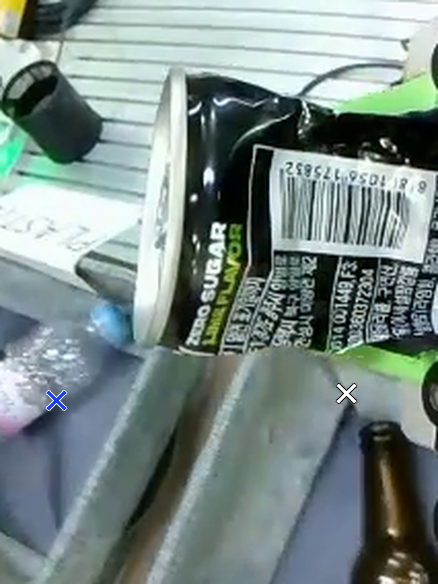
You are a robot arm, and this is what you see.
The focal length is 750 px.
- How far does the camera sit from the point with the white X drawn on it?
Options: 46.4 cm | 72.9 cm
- 46.4 cm
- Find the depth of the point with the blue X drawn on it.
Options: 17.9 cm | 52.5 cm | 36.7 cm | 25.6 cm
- 52.5 cm
